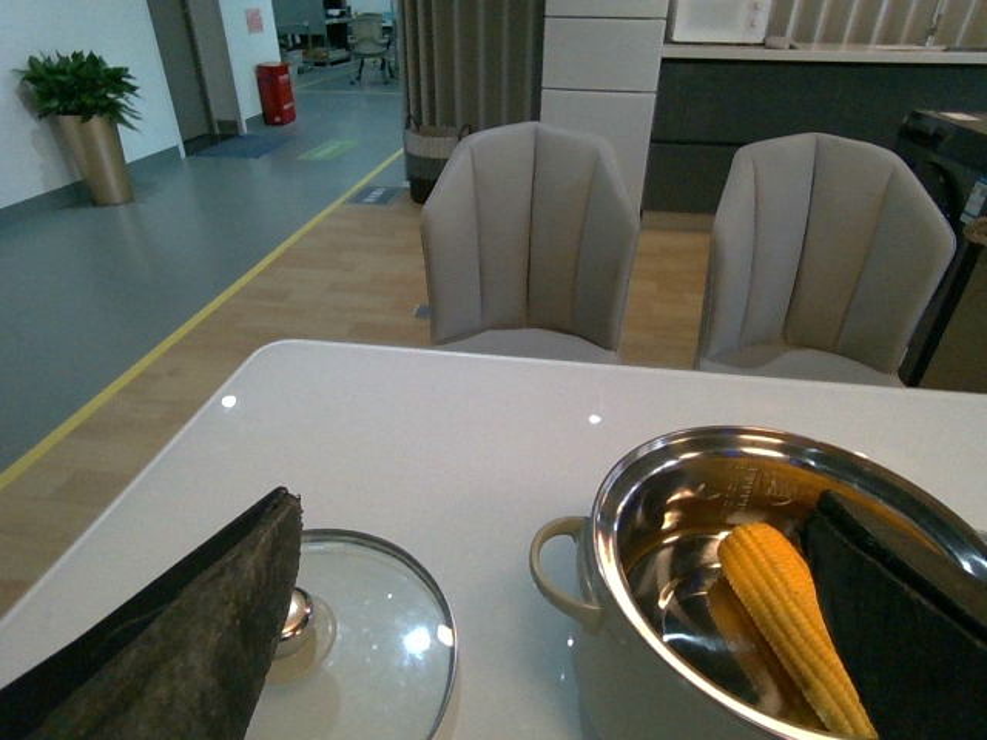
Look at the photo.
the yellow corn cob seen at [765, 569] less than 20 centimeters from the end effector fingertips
No.
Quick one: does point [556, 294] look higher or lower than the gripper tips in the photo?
Higher.
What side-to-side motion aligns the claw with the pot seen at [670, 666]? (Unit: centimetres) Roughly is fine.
right: 8
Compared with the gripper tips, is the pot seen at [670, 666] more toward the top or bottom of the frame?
Bottom.
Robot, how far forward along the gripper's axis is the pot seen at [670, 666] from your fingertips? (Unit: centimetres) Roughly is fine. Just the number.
11
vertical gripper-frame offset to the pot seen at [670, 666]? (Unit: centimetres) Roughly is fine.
down: 20
